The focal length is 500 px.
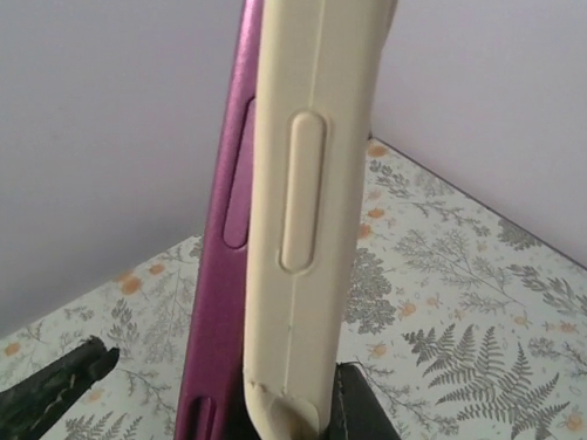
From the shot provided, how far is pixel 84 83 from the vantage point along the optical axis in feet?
2.015

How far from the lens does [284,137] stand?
53 millimetres

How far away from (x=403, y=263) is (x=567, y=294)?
0.172m

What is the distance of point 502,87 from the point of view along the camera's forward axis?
1.674 ft

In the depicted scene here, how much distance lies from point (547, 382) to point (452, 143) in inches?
12.29

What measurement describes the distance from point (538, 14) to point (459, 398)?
0.345 m

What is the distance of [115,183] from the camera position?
2.286 ft

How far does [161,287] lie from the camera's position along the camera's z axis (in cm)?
65.9

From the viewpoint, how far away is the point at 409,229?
626 millimetres

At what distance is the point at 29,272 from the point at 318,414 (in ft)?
2.425

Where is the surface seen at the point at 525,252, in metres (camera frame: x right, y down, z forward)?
(0.257, 0.036, 0.552)

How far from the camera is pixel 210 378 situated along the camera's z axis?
0.225 ft

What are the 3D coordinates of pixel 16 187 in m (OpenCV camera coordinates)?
(-0.351, -0.041, 0.640)

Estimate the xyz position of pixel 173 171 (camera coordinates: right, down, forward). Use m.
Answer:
(-0.172, -0.070, 0.729)

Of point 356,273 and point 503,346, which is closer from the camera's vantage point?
point 503,346

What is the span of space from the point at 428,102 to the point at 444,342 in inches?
12.20

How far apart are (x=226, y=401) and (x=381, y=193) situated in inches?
25.10

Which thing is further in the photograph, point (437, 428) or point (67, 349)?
point (67, 349)

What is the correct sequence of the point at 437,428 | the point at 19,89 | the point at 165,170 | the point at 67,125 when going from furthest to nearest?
the point at 165,170, the point at 67,125, the point at 19,89, the point at 437,428

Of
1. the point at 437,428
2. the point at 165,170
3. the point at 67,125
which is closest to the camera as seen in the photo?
the point at 437,428

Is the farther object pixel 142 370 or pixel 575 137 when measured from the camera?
pixel 142 370

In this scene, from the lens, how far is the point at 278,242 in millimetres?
57

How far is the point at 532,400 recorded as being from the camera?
0.431 meters
